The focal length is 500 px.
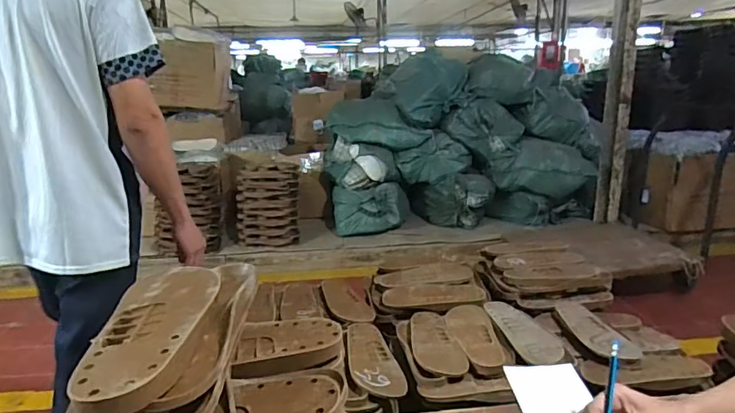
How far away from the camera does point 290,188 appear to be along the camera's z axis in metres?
2.696

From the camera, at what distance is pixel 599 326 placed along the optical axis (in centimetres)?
113.2

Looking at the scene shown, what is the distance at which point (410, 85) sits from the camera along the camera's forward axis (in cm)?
286.5

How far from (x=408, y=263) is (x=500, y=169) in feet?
4.991

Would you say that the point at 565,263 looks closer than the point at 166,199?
No

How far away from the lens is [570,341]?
1140 millimetres

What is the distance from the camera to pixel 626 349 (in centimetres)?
101.6

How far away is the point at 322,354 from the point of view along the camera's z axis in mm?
529

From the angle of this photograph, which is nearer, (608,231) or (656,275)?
(656,275)

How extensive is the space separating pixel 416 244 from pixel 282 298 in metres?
1.455

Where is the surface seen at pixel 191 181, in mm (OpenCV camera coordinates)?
(-890, -127, 2507)

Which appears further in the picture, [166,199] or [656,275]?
[656,275]

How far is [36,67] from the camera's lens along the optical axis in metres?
0.878

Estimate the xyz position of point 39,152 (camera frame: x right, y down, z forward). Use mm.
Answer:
(-596, -99, 903)

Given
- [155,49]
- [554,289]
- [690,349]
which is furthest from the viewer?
[690,349]

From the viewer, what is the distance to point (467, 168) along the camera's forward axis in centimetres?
275.4

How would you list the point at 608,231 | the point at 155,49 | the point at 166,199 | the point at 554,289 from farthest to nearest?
the point at 608,231
the point at 554,289
the point at 166,199
the point at 155,49

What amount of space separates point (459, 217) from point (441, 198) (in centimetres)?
15.5

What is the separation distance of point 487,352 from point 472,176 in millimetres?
1879

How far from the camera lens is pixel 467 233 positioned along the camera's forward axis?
114.25 inches

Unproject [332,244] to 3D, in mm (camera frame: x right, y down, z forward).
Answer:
(-188, 204, 2694)

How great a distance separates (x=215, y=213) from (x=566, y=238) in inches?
70.74

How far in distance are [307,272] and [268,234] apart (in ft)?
0.976
